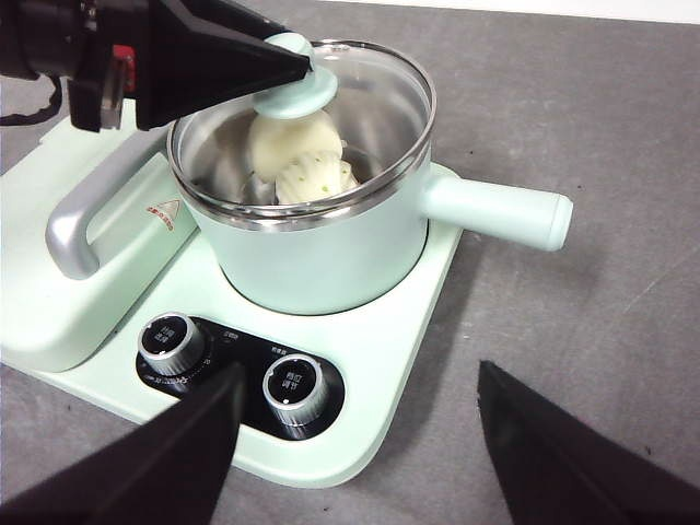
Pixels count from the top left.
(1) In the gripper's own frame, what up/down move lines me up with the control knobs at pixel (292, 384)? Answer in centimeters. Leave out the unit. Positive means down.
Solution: 8.4
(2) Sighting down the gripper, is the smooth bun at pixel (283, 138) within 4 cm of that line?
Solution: No.
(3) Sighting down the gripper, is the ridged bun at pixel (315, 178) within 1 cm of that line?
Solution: No.
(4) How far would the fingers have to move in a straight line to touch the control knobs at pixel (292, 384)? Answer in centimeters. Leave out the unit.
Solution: 14.9
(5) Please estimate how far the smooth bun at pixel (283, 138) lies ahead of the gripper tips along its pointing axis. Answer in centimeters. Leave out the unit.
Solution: 22.6
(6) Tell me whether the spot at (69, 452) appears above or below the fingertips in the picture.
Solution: Below.
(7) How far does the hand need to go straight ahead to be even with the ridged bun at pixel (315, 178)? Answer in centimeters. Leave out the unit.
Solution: 19.0
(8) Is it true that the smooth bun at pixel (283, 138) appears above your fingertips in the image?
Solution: Yes.
